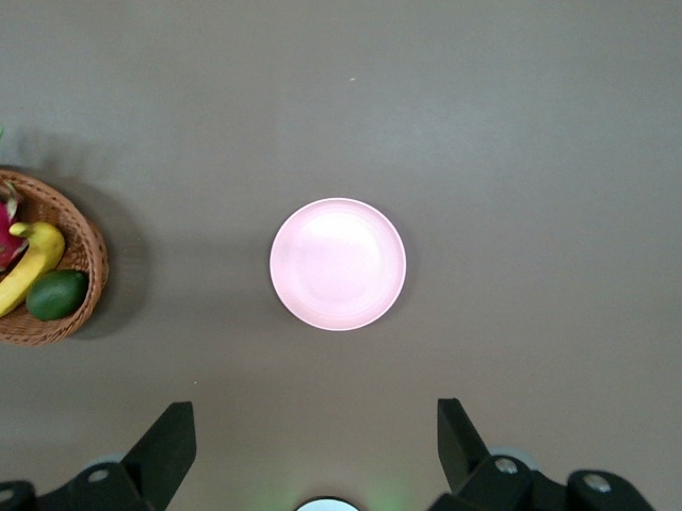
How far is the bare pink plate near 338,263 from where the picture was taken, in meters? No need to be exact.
roughly 0.62 m

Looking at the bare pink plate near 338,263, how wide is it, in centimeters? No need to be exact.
roughly 20 cm

